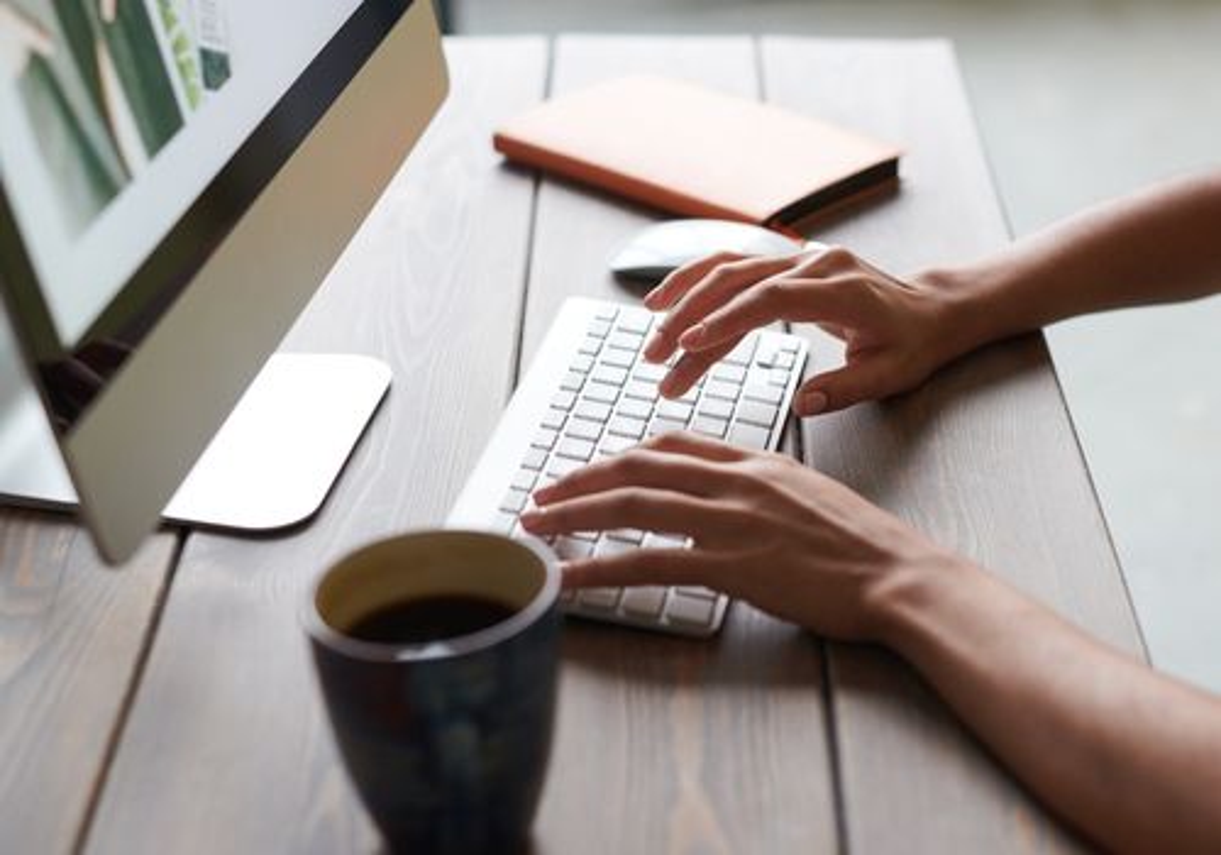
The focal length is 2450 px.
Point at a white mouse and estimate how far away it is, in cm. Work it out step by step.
Pixel: (694, 245)
Endpoints: (611, 260), (802, 243)
Size in the image = sqrt((802 - 611)^2 + (260 - 243)^2) = 192 px
Real size: about 9.6 cm
Depth = focal length * real size / size in the image = 2450 * 9.6 / 192 = 122.5 cm
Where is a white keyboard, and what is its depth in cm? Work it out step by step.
Pixel: (614, 418)
Endpoints: (518, 533), (760, 331)
Size in the image = sqrt((760 - 518)^2 + (533 - 331)^2) = 315 px
Real size: about 14.1 cm
Depth = focal length * real size / size in the image = 2450 * 14.1 / 315 = 109.7 cm
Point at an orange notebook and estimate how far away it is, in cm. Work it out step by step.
Pixel: (699, 150)
Endpoints: (499, 130), (894, 174)
Size in the image = sqrt((894 - 499)^2 + (174 - 130)^2) = 397 px
Real size: about 21.6 cm
Depth = focal length * real size / size in the image = 2450 * 21.6 / 397 = 133.3 cm
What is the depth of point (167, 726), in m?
0.945
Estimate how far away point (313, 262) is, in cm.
107.5
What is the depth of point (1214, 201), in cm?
118.8
